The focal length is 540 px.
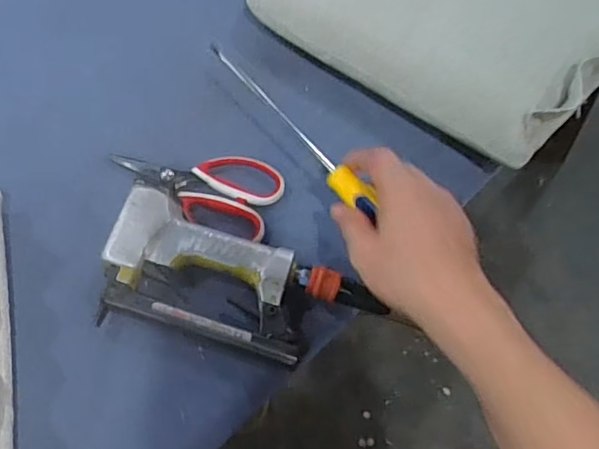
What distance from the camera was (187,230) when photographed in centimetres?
49.1

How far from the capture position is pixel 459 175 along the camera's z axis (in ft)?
1.91

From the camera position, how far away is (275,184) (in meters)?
0.55

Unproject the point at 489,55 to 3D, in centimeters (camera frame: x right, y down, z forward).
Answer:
(18.5, -16.8, 56.8)

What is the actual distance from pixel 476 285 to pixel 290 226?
20.7 cm

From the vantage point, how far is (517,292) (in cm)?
140.6

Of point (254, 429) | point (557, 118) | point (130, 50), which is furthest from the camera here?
point (254, 429)

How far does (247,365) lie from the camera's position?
0.47m

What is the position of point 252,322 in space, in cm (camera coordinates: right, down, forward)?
(-4.3, 8.5, 47.7)

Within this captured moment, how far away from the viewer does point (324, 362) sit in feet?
3.84

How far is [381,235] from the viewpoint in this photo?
403 millimetres

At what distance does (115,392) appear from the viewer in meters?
0.44

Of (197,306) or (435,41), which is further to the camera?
(435,41)

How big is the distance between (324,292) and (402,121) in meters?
0.22

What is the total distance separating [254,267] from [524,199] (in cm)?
126.6

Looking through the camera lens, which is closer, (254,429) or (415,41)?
(415,41)

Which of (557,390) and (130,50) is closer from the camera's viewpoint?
(557,390)

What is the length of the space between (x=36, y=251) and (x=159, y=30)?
33.2 cm

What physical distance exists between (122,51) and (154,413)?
17.16 inches

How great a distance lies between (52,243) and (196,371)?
0.632ft

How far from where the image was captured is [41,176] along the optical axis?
544 millimetres

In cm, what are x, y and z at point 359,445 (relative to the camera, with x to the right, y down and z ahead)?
(11.3, 44.0, 112.6)

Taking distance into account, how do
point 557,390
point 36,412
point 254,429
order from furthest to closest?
1. point 254,429
2. point 36,412
3. point 557,390
